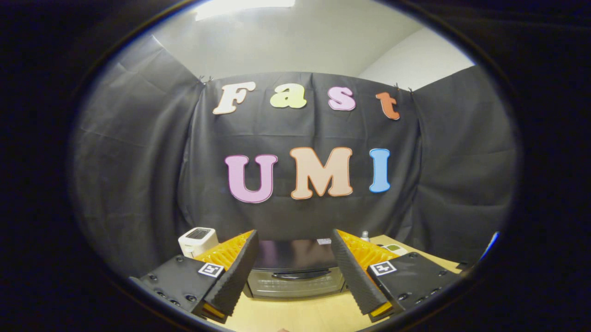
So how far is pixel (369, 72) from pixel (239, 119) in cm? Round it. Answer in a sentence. I get 191 cm.
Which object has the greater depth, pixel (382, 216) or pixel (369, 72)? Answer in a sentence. Pixel (369, 72) is further.
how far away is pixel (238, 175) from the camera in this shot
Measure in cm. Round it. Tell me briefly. Somewhere near 80 cm.
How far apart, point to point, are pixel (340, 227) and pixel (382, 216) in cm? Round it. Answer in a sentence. My estimate is 29 cm.
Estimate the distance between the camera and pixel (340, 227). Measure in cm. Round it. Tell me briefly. Approximately 81 cm.
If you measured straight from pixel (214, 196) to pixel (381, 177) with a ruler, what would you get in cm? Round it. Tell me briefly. 102 cm
